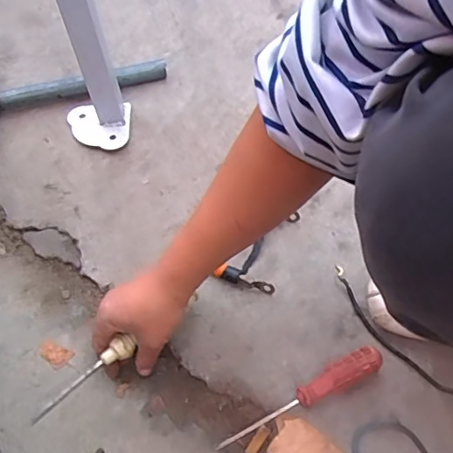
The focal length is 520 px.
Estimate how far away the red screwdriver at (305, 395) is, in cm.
52.4
